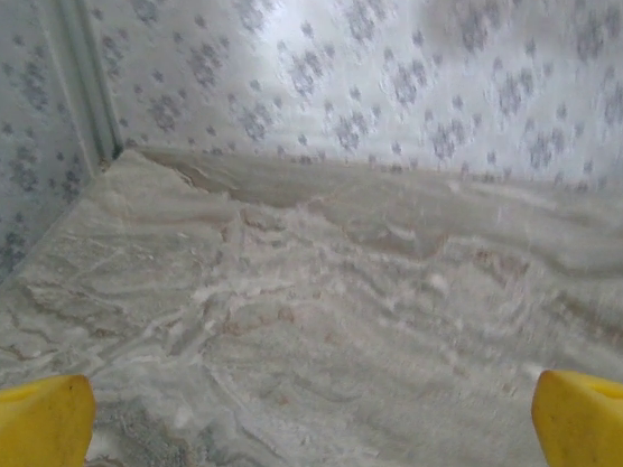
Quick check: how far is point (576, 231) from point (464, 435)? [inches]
11 in.

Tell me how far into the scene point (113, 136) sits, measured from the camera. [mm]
557 mm.

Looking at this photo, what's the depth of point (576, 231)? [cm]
46 cm.

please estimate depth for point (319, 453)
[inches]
11 in.

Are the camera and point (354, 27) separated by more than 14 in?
Yes.

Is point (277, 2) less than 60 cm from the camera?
Yes.

